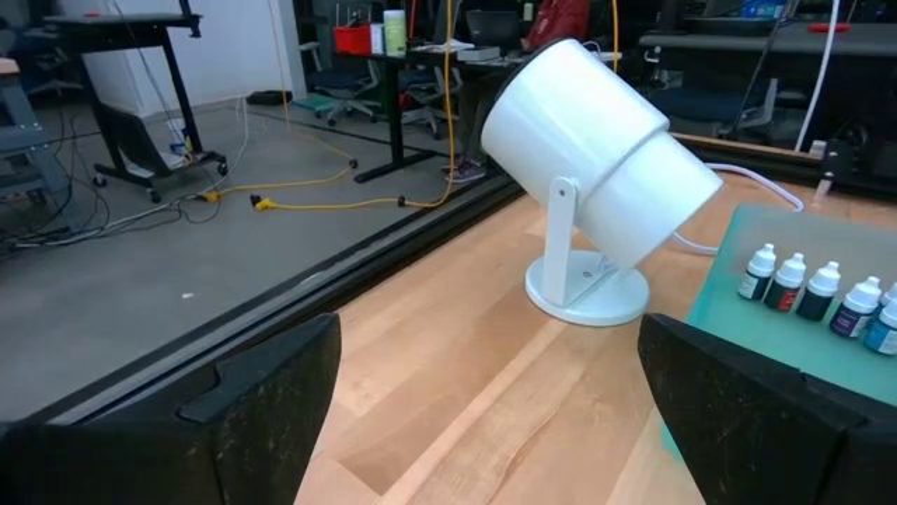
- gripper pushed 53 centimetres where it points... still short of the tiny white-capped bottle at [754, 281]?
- No.
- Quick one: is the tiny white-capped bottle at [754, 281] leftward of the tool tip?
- No.
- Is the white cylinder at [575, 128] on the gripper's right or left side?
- That's right.
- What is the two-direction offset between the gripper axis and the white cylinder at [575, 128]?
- Move the gripper 7.1 centimetres right and 3.3 centimetres up.
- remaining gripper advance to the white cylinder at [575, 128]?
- Something like 21.6 centimetres.
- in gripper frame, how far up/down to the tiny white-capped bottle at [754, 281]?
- It's 9.5 centimetres down in the gripper's frame.
